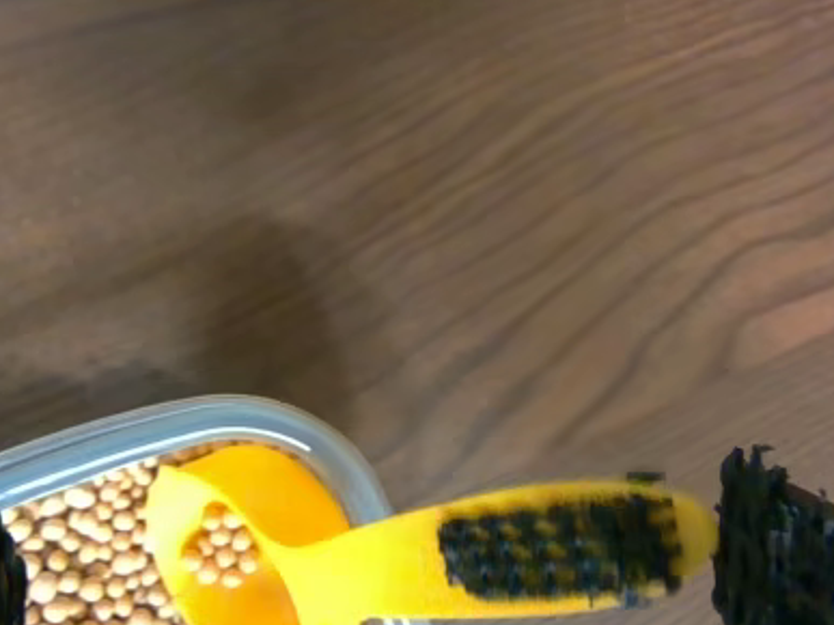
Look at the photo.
the bowl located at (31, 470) horizontal side vs hand = Left
remaining TCP advance to the bowl = 7 centimeters
